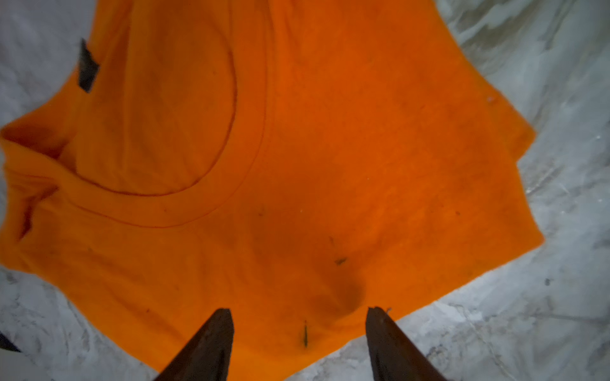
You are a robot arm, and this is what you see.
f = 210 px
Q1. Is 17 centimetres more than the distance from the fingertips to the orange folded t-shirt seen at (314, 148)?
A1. Yes.

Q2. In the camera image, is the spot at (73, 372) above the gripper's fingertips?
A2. No.

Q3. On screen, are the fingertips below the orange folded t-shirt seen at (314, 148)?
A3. Yes.

